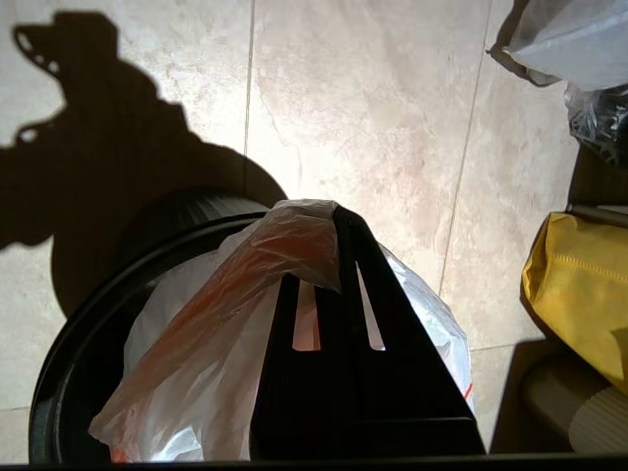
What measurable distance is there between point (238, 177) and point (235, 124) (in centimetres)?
5.8

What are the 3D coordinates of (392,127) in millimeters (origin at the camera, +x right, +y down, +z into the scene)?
(95, -134, 537)

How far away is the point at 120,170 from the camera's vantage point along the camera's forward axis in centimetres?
43.3

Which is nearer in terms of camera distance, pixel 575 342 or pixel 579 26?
pixel 579 26

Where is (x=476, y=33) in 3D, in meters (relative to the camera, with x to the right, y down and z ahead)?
(0.202, -0.253, 0.546)

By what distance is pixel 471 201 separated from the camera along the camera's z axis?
614 mm

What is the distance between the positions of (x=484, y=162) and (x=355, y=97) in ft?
0.72

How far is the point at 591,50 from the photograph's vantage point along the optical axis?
434 millimetres

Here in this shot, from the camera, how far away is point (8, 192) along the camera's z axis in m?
0.40

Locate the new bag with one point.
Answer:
[199, 327]

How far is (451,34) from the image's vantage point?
0.53m

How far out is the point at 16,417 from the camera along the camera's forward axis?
0.46 m

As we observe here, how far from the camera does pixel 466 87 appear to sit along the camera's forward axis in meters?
0.56

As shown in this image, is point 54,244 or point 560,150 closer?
point 54,244

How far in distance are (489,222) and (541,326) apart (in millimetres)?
246

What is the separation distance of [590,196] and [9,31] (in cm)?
80.1

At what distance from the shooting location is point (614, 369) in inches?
24.88

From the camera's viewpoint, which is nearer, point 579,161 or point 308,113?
point 308,113
